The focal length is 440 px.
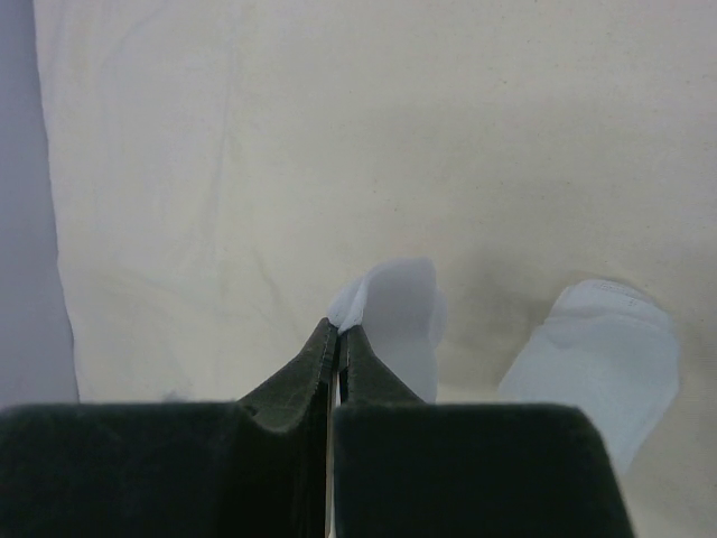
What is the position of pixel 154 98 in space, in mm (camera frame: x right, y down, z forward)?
(-146, -122, 305)

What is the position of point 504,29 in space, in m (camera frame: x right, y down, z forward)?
(0.055, -0.093, 0.166)

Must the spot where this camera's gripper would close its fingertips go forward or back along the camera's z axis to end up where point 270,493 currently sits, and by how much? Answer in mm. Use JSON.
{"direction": "back", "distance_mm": 100}

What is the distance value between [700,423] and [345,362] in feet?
0.443

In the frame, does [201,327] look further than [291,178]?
Yes

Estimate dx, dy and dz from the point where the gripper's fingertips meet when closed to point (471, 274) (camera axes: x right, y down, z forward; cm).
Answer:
(5.3, -1.9, 4.2)

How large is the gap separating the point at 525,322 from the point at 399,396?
0.381ft

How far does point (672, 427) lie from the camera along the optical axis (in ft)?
0.512

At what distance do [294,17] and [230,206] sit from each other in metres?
0.115

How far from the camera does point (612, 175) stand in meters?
0.154

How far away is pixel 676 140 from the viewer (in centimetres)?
14.2

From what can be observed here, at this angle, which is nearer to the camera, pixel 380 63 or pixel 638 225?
pixel 638 225

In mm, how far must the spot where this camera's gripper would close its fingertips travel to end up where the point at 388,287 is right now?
22

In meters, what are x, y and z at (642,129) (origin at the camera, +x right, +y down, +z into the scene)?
(0.095, -0.048, 0.147)

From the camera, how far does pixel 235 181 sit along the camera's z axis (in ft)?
0.885

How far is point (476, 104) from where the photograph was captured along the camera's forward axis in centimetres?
17.8

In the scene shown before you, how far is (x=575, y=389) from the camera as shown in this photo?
172mm

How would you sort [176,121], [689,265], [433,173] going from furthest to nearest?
[176,121] → [433,173] → [689,265]

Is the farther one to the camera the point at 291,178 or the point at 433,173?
the point at 291,178

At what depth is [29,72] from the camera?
43.1cm

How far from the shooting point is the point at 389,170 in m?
0.206

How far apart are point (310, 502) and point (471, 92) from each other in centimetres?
16.6

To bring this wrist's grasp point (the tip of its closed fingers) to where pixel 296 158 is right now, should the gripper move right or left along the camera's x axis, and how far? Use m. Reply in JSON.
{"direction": "left", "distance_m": 0.030}

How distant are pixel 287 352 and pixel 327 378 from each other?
0.597ft

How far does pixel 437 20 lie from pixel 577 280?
4.72 inches

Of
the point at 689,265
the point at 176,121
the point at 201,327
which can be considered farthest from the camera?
the point at 201,327

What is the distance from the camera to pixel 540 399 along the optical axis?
0.180m
